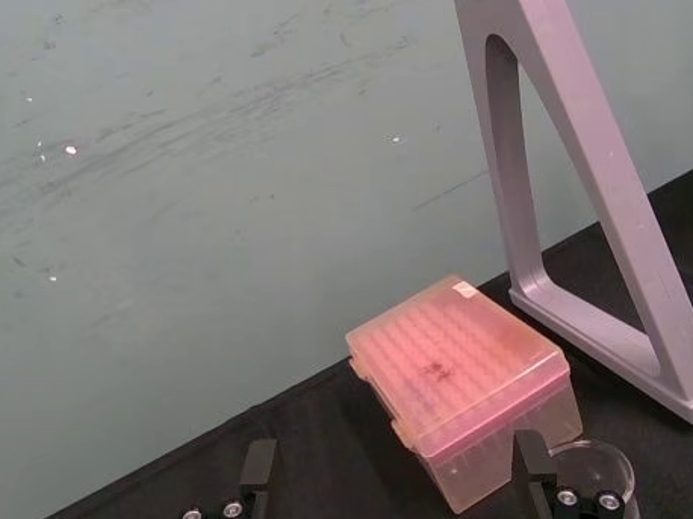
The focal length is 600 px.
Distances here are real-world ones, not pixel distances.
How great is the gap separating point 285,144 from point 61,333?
0.328 meters

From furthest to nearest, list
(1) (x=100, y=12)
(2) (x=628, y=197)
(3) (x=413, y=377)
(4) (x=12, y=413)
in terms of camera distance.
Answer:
(4) (x=12, y=413)
(1) (x=100, y=12)
(3) (x=413, y=377)
(2) (x=628, y=197)

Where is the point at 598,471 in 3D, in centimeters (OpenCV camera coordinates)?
(9.6, 8.1, 22.8)

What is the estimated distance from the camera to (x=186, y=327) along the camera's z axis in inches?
28.52

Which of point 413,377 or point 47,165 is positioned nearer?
point 413,377

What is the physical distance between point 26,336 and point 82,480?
20.5 centimetres

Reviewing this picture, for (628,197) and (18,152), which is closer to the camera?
(628,197)

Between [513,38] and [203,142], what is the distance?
446mm

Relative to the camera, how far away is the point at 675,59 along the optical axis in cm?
76.3

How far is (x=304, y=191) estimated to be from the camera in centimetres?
70.1

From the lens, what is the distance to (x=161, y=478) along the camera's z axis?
0.428 meters

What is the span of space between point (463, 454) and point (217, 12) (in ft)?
1.690

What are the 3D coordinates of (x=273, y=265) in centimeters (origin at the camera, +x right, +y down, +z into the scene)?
(-8.7, 0.7, 72.4)

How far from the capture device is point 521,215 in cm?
36.6

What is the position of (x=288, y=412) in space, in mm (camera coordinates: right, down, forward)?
(-41, 110, 440)

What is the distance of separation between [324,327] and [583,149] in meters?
0.543

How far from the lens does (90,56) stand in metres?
0.597

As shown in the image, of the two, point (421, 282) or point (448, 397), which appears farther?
point (421, 282)

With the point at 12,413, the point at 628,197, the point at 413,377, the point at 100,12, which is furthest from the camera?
the point at 12,413

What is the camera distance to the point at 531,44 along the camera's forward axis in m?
0.262

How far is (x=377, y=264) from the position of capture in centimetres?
75.7

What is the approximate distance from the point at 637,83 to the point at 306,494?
0.680 m

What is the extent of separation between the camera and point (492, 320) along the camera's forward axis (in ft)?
1.057
